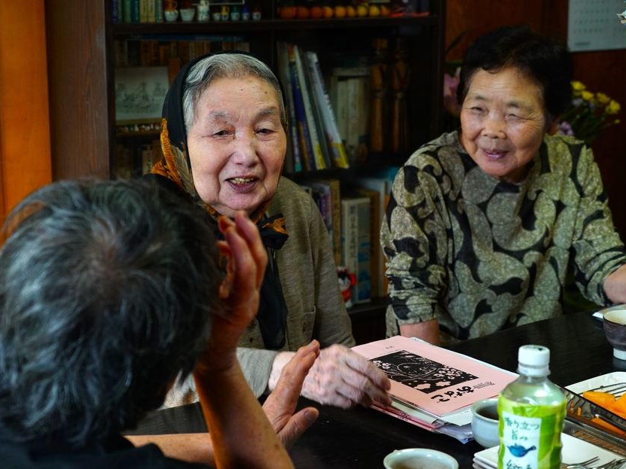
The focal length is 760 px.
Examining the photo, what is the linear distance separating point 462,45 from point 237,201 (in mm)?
2124

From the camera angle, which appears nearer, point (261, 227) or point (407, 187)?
point (261, 227)

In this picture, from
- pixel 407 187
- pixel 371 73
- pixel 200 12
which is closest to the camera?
pixel 407 187

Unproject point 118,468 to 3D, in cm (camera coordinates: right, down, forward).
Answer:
(-18, 21, 70)

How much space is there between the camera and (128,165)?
7.93 ft

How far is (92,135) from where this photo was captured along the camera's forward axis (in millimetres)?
2292

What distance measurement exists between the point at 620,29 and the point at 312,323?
295cm

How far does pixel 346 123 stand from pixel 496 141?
3.16 ft

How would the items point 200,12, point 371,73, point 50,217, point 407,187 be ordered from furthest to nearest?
point 371,73, point 200,12, point 407,187, point 50,217

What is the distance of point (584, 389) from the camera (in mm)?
1329

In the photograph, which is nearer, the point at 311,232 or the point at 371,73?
the point at 311,232

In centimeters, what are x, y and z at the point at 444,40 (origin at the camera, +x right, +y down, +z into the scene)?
(49, -72, 282)

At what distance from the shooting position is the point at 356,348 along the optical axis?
1.52 meters

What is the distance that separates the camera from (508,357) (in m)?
1.51

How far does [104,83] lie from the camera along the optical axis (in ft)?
7.18

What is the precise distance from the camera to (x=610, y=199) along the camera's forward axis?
420 cm

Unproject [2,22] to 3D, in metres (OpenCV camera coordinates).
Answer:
(-0.95, -0.65, 2.34)

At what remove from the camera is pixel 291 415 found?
3.60 ft

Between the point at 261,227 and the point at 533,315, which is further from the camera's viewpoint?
the point at 533,315

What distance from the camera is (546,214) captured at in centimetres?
214

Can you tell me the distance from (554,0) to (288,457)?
3.29m

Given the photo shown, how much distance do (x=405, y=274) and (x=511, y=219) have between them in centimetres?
37

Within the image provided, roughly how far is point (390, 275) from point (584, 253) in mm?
575
